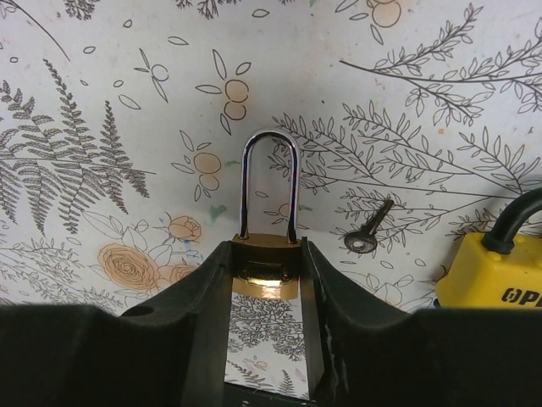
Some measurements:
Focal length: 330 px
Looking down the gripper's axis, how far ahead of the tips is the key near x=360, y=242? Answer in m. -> Roughly 0.009 meters.
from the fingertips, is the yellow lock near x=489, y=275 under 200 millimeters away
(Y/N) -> Y
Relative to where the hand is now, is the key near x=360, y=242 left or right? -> Right, judging by the image.
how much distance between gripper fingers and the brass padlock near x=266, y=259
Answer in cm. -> It's 1.3 centimeters.
